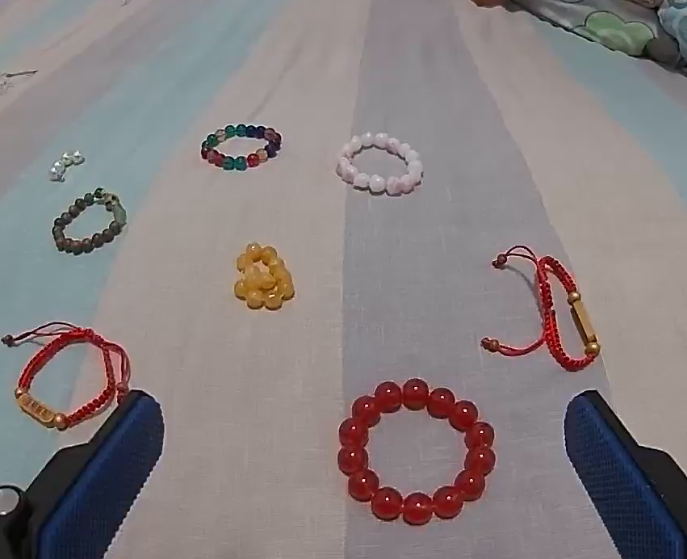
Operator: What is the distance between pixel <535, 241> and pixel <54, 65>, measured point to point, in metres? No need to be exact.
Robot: 0.68 m
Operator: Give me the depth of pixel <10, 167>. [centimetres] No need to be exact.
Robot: 39 cm
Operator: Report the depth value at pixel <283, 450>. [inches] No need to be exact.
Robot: 9 in
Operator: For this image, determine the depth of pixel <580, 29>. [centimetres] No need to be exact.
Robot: 72 cm
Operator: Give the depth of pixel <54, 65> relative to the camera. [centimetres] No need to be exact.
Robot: 59 cm
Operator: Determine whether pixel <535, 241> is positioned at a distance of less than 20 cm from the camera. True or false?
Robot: false
